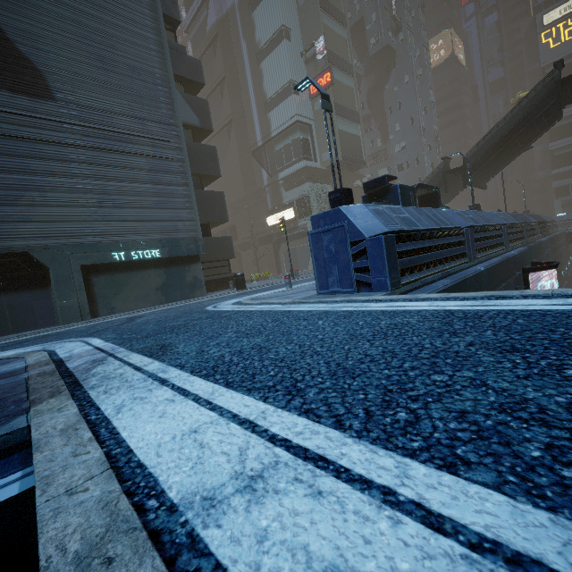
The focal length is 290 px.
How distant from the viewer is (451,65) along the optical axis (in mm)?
61344

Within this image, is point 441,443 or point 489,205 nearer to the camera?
point 441,443

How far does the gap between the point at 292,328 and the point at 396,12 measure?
2261 inches

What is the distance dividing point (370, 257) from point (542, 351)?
4.30 meters

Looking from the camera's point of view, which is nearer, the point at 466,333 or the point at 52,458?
the point at 52,458

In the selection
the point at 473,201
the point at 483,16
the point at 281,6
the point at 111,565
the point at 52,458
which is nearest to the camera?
the point at 111,565

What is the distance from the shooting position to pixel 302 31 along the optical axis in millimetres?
33906

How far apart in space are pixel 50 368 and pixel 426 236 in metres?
8.14

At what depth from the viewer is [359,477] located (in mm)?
1092

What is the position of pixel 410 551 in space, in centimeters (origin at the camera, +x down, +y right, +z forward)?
(74, 35, 80)

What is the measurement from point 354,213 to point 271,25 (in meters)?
39.5

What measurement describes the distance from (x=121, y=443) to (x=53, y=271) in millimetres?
11859

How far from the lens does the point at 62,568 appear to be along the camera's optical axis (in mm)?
892

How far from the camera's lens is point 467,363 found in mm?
1936

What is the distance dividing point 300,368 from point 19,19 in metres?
16.4

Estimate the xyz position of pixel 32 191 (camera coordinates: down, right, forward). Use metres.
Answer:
(-3.42, -9.18, 10.36)

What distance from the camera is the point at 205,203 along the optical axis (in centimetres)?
1825

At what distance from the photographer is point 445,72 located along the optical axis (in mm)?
61781

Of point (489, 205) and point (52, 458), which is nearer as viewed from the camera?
point (52, 458)

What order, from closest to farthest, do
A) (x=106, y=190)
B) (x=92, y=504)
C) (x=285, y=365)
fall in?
(x=92, y=504) < (x=285, y=365) < (x=106, y=190)

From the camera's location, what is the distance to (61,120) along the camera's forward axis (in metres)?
11.1

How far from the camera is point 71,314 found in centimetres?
1087

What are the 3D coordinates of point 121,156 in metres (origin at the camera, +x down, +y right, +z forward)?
(-5.60, -7.15, 12.40)
